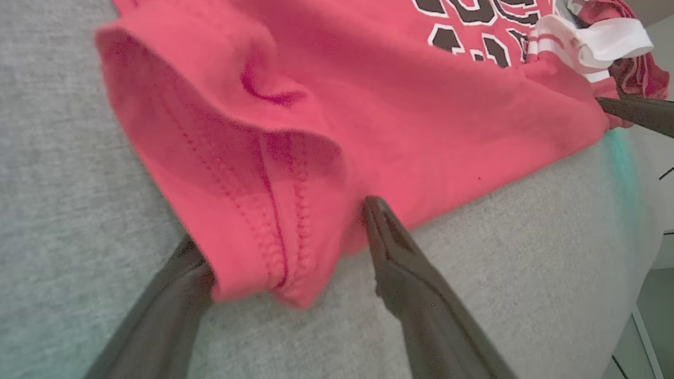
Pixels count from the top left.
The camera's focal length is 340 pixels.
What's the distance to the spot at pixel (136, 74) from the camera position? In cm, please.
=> 7.4 cm
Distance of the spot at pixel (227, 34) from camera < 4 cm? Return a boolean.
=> False
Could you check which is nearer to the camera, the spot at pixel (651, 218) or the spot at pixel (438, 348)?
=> The spot at pixel (438, 348)
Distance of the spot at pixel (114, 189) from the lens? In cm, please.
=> 8.0 cm
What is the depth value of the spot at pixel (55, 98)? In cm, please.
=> 7.6 cm
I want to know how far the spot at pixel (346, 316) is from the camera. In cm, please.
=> 11.4 cm
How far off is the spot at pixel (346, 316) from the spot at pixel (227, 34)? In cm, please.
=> 9.0 cm
